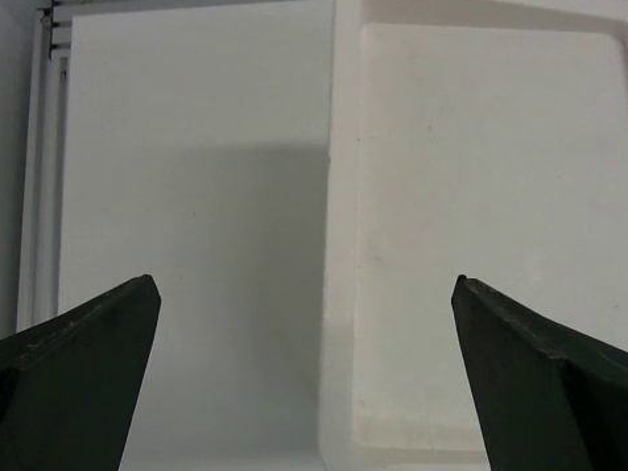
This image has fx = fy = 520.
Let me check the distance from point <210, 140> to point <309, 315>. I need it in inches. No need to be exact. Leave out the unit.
8

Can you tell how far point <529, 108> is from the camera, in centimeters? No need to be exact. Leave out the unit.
29

